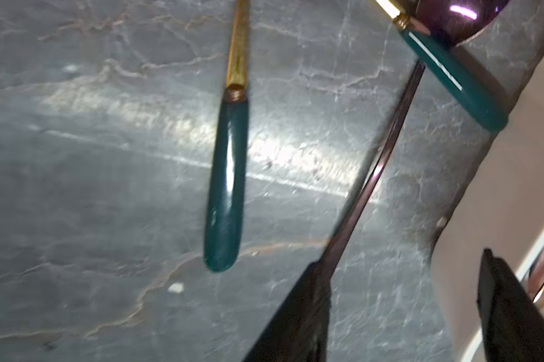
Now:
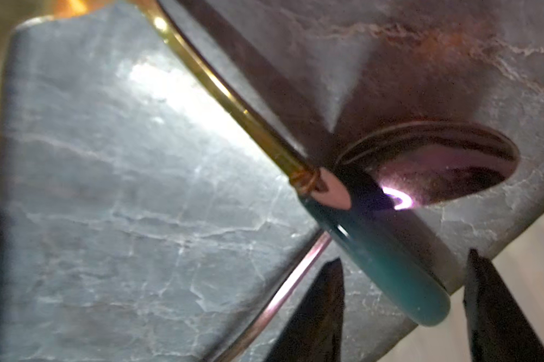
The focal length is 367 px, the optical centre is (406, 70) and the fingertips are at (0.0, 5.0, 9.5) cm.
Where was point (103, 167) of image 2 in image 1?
[292, 41]
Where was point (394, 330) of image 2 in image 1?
[475, 159]
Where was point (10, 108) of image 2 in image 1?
[249, 7]
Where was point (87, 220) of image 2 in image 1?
[286, 80]
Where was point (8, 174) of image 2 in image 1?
[249, 52]
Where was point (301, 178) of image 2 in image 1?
[401, 17]
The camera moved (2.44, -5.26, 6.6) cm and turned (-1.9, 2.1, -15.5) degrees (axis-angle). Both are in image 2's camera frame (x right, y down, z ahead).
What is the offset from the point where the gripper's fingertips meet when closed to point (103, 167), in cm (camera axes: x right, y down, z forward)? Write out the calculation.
In image 1: (292, 41)
Lens distortion: small
With the camera's turn undone = (292, 41) rotated by (1.9, -2.1, 15.5) degrees = (290, -3)
Disparity in x = 290 - 103 = 187 px
Pixels from centre = 290 - 406 = -116 px
Depth = (focal length * move right - pixels from centre * move ahead) / disparity = (367 * 2.44 - (-116) * 6.6) / 187 = (895.48 - (-765.6)) / 187 = 1661.08 / 187 = 8.9 cm
Right of the camera: about -7.4 cm
Down from the camera: about 2.2 cm
From the fingertips = (right, down, depth) - fingertips = (-7.4, 2.2, 8.9) - (0.0, 5.0, 9.5) = (-7.4, -2.8, -0.6) cm
Between the fingers? no
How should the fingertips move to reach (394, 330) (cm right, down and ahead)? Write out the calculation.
In image 1: (475, 159)
Lens distortion: small
With the camera's turn undone = (475, 159) rotated by (1.9, -2.1, 15.5) degrees = (437, 159)
Disparity in y = 159 - 330 = -171 px
Pixels from centre = 159 - 70 = 89 px
Depth = (focal length * move down - pixels from centre * move ahead) / disparity = (367 * (-5.26) - 89 * 6.6) / (-171) = (-1930.42 - 587.4) / (-171) = -2517.82 / (-171) = 14.7 cm
Right of the camera: about -0.5 cm
Down from the camera: about 9.8 cm
From the fingertips = (right, down, depth) - fingertips = (-0.5, 9.8, 14.7) - (0.0, 5.0, 9.5) = (-0.5, 4.8, 5.2) cm
Between the fingers? no
